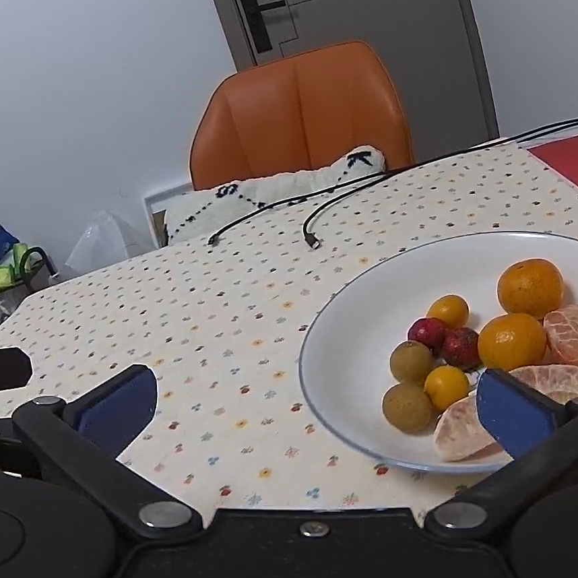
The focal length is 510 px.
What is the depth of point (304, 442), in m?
0.279
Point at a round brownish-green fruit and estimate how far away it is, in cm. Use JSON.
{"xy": [406, 405], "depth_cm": 24.9}
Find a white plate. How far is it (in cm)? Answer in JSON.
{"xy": [368, 316], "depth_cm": 33.3}
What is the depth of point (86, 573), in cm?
4.2
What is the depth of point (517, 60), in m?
1.457
